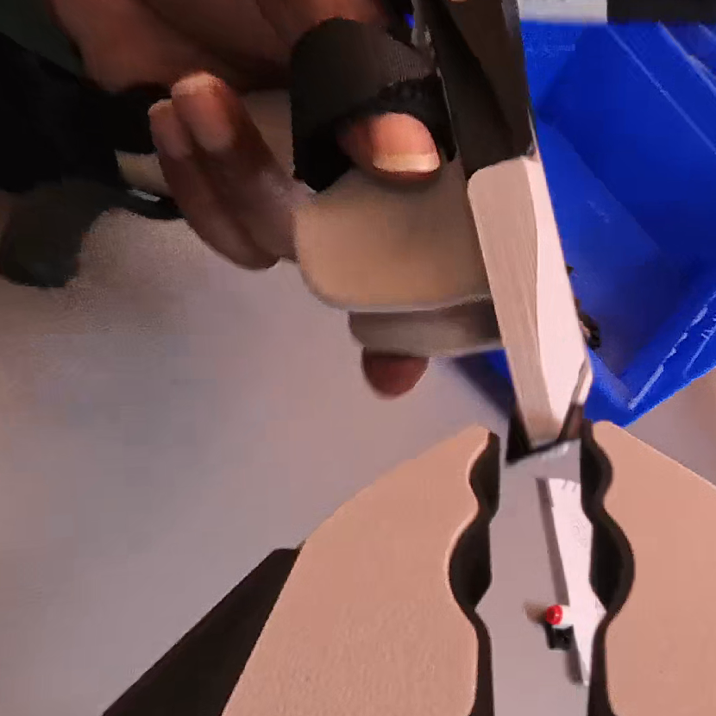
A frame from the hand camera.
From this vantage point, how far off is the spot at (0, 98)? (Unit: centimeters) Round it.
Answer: 28 centimeters
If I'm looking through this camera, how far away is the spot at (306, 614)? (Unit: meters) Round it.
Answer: 0.08 meters
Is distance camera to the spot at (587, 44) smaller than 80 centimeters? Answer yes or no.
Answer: yes
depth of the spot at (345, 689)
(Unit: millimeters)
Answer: 73 millimeters
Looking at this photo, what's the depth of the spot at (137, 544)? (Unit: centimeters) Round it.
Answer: 22 centimeters
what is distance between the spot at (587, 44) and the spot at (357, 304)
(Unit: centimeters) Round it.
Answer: 45 centimeters
